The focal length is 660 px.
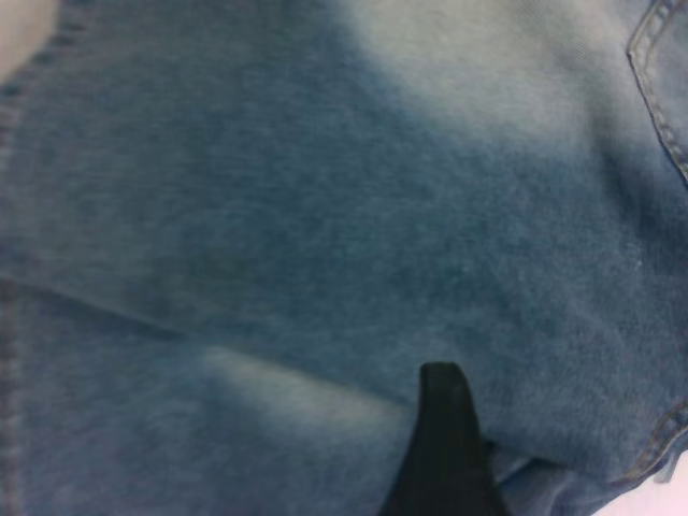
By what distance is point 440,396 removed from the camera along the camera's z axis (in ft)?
0.363

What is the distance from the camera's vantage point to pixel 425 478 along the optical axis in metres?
0.088

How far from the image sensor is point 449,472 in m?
0.089

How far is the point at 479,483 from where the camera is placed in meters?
0.086

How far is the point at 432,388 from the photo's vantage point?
0.374ft

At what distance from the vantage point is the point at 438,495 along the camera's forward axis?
0.275 ft

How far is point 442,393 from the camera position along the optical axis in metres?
0.112

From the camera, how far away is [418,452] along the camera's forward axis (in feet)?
0.312

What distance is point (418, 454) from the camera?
0.311ft
